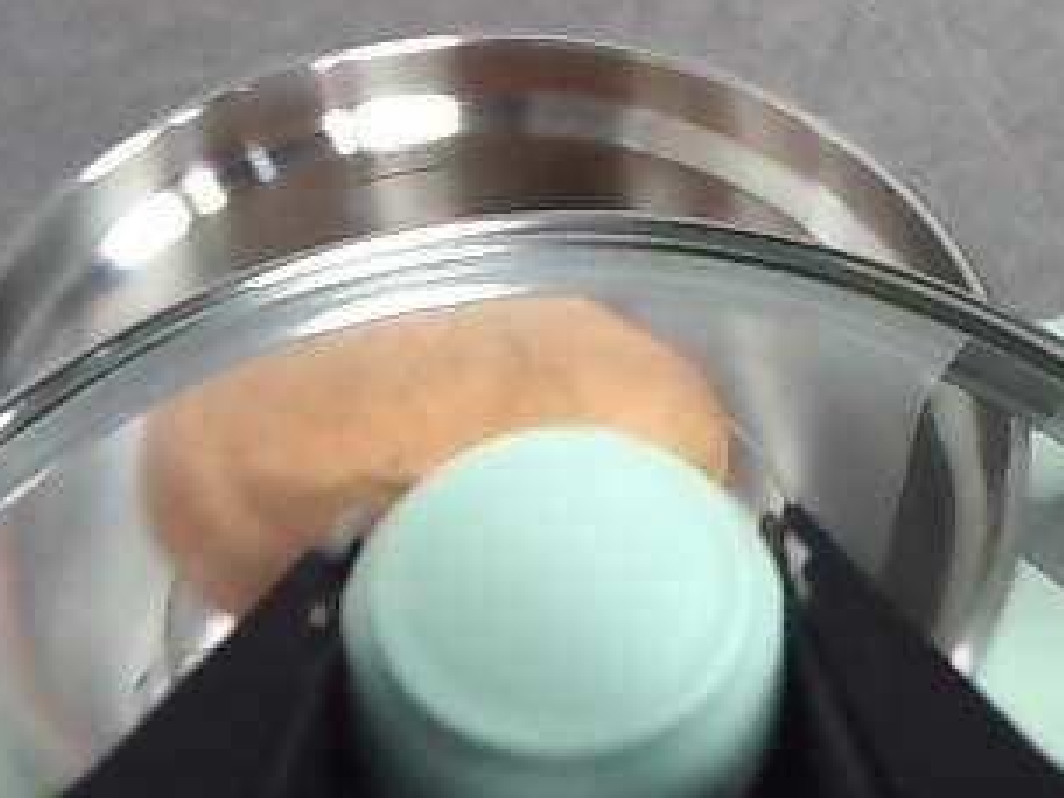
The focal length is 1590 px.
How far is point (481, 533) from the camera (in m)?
0.107
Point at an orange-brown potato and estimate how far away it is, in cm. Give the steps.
Location: (341, 418)
Edges: (147, 510), (687, 360)
Size in pixels = sqrt((687 - 147)^2 + (510 - 360)^2) = 560 px
Real size: about 6.4 cm
Distance = focal length * real size / size in pixels = 1590 * 6.4 / 560 = 18.2 cm
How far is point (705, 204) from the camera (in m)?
0.287
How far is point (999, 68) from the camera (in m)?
0.513
